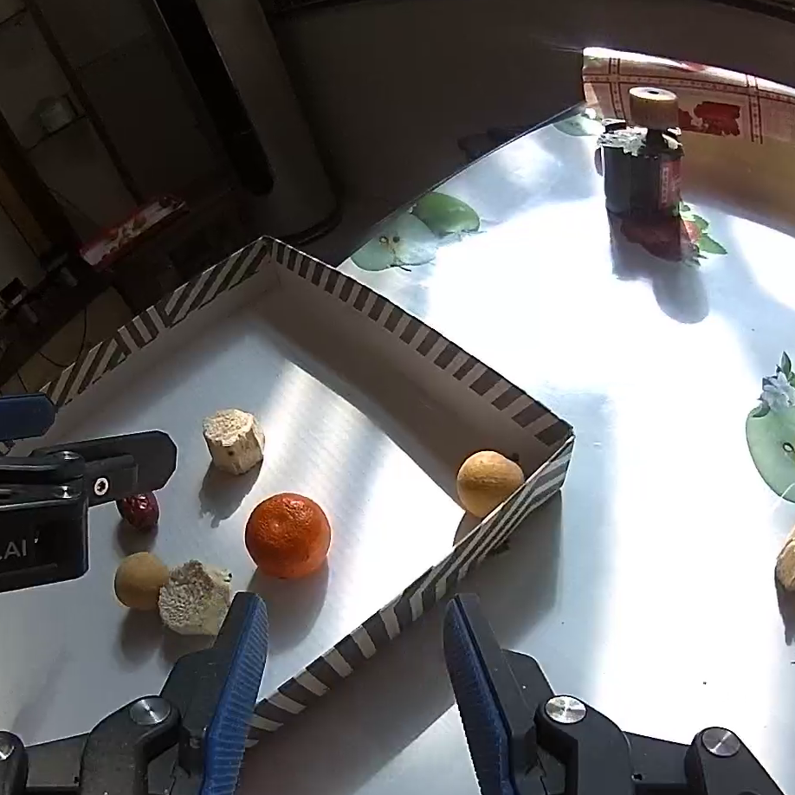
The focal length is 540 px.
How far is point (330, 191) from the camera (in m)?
1.874
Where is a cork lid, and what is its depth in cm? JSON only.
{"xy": [652, 106], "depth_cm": 23.2}
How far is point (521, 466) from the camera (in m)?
0.216
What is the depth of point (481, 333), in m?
0.273
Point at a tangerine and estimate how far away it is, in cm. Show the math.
Location: (287, 529)
Opposite edges: (244, 535), (331, 535)
Span in pixels = 331 - 244 = 87 px
Physical span ~ 3.3 cm
Distance from the camera = focal length * physical span / span in pixels = 540 * 3.3 / 87 = 20.5 cm
